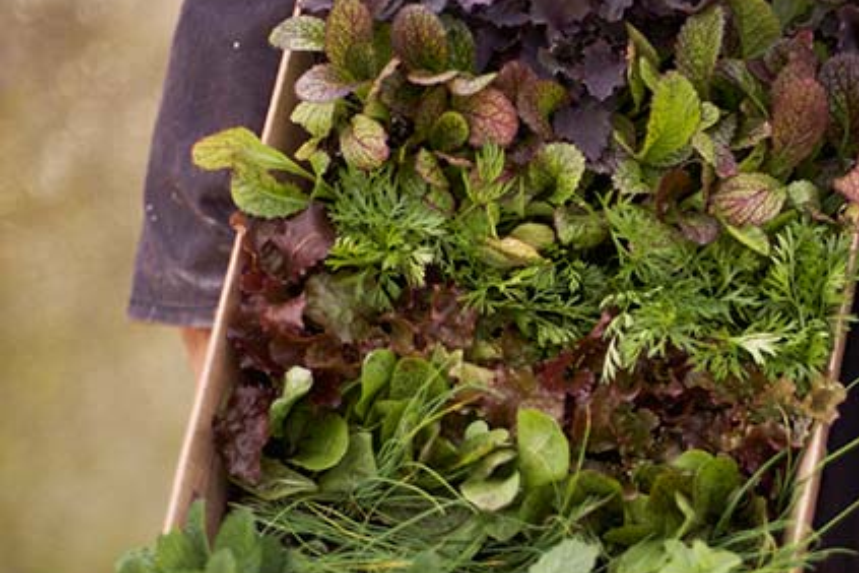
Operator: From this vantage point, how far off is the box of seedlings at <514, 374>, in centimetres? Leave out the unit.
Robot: 110.0
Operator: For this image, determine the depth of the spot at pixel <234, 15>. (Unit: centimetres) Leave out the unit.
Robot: 118.3
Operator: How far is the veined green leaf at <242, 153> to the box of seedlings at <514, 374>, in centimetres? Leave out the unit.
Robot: 17.0
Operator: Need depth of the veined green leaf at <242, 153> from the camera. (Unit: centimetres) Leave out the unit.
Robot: 110.4
